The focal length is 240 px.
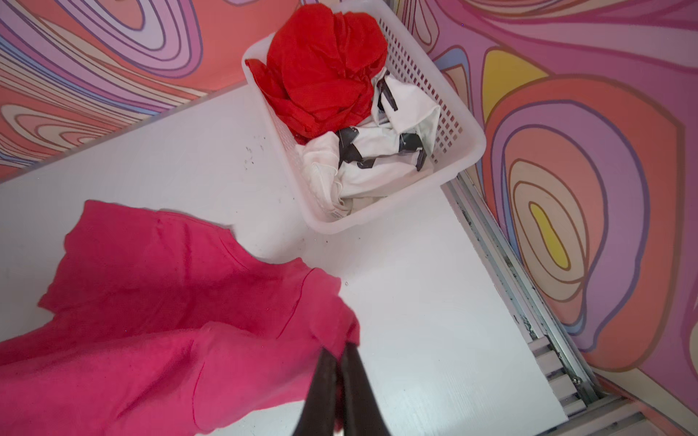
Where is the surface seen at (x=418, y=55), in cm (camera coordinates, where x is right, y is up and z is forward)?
(12.5, 23.4, 38.0)

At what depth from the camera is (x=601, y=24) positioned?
20.9 cm

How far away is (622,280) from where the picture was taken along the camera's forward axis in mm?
268

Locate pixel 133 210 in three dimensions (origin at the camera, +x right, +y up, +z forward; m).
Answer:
(-0.391, 0.010, 0.469)

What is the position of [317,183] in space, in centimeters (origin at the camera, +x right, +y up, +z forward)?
(-3.0, 4.6, 36.4)

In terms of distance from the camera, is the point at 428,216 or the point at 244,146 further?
the point at 244,146

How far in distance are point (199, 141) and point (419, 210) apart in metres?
0.453

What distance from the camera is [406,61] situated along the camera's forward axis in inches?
15.82

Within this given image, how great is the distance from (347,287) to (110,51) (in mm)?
574

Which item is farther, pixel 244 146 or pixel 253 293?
pixel 244 146

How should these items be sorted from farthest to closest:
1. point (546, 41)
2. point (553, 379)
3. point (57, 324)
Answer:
point (57, 324)
point (553, 379)
point (546, 41)

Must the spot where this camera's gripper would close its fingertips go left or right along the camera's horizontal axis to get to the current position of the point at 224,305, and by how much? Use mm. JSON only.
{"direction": "left", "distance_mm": 179}

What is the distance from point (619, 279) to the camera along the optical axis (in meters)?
0.270

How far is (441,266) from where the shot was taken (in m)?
0.382

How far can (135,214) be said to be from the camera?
1.517ft

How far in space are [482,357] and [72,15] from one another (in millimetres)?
790

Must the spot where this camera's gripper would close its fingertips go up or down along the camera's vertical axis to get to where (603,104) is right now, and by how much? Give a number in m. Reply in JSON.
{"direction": "up", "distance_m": 0.147}

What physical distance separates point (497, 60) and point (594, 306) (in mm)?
323

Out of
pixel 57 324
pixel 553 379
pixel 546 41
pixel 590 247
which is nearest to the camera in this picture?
pixel 546 41

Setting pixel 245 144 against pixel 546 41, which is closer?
pixel 546 41

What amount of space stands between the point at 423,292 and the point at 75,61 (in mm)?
705

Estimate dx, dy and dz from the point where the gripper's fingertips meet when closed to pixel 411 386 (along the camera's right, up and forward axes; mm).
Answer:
(103, -171, 245)

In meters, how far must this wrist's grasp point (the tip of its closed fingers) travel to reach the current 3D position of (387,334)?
0.300

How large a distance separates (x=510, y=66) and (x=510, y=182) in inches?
6.01

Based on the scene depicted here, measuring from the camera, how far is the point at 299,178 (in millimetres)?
354

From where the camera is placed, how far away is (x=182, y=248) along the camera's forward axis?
42.1 centimetres

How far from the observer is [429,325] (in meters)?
0.359
